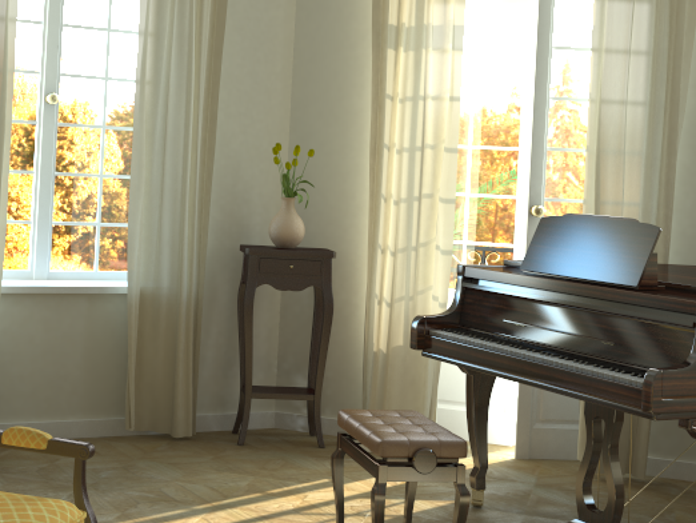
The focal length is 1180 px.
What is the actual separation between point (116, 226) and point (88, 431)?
1217 millimetres

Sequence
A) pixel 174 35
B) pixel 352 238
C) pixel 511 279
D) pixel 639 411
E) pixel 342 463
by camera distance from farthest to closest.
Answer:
pixel 352 238, pixel 174 35, pixel 511 279, pixel 342 463, pixel 639 411

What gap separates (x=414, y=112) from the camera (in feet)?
22.4

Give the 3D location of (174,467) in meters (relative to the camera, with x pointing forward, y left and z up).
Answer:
(6.16, 0.90, -1.07)

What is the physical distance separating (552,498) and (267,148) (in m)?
2.57

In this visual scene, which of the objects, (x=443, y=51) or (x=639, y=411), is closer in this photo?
(x=639, y=411)

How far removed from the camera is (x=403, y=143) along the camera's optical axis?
6.85 meters

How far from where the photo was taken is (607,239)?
5163 mm

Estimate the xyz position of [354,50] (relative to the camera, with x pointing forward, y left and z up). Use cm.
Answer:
(707, -4, 127)

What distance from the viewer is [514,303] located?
548cm

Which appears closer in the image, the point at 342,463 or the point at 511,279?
the point at 342,463

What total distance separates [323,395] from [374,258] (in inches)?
35.9

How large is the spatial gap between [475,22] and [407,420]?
10.2ft

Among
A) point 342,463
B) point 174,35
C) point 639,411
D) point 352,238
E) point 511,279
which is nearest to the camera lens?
point 639,411

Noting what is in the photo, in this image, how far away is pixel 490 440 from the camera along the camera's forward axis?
24.0 feet

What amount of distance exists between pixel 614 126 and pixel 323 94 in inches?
66.9

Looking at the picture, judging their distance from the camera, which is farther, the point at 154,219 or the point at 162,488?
the point at 154,219

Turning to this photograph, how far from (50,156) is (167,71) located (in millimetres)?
860

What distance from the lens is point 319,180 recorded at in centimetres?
717

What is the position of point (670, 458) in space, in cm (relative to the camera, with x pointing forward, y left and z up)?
(680, -174, -106)

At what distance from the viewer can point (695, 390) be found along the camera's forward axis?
4537 millimetres

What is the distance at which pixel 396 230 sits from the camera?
6851 millimetres

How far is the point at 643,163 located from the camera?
21.7 feet
